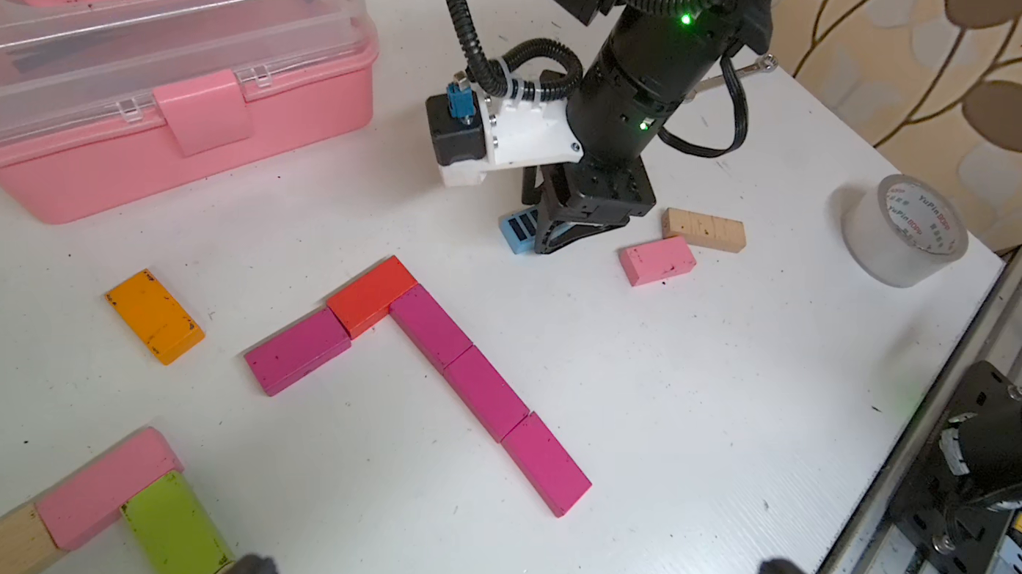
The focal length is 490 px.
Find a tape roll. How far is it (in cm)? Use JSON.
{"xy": [904, 234], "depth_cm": 48.3}
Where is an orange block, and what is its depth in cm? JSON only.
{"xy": [141, 300], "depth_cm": 31.4}
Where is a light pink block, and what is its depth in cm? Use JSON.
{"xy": [78, 509], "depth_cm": 26.0}
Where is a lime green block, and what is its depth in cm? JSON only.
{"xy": [175, 533], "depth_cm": 26.3}
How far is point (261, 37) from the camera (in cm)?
32.2
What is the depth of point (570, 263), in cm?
40.9
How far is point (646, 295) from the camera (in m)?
0.410
